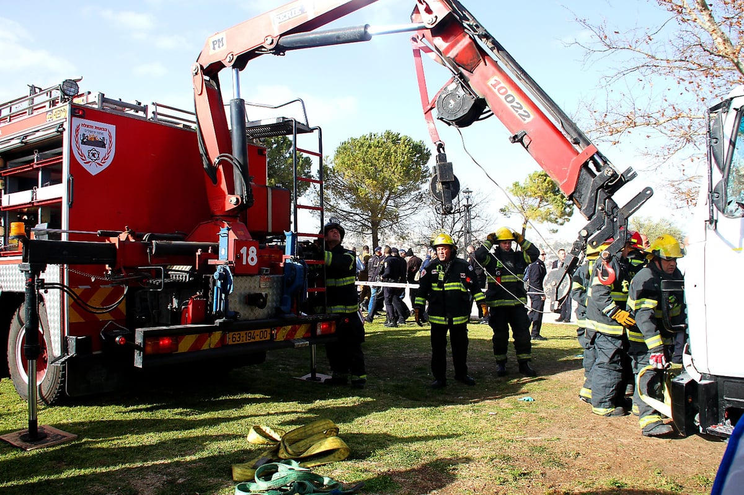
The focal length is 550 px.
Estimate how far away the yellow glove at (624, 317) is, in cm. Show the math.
Endpoints: (616, 312), (634, 325)
Real span ≈ 21.1 cm
Apparent span = √((634 - 616)² + (325 - 312)²) = 22 px
Depth = focal length × real span / apparent span = 550 × 21.1 / 22 = 527.5 cm
